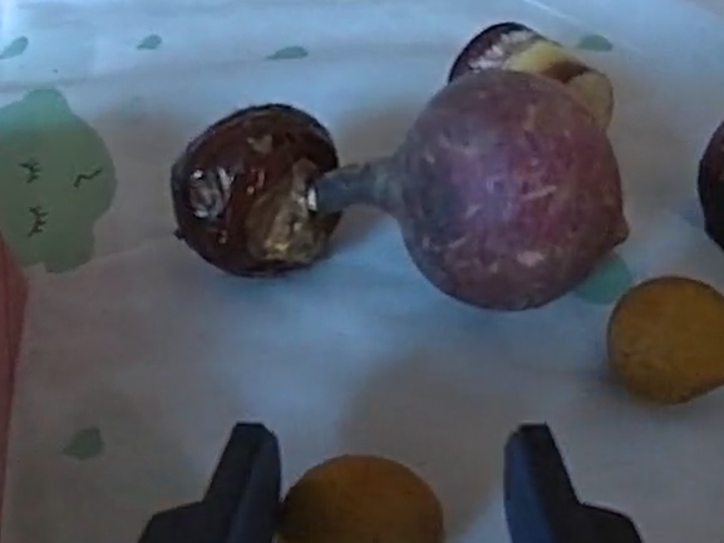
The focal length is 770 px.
If the photo were rotated 180 degrees, which side of the large purple fruit at (x=511, y=188) would the small yellow fruit at (x=360, y=527) be on, left or right?
right
In top-left-origin pixel coordinates, is the y of the small yellow fruit at (x=360, y=527) minus the y of the large purple fruit at (x=511, y=188) positive or negative?
positive
If I put my fingers on the left side of the large purple fruit at (x=511, y=188), from the camera's view, are they between the large purple fruit at (x=511, y=188) and the dark half fruit at (x=257, y=188)?
yes
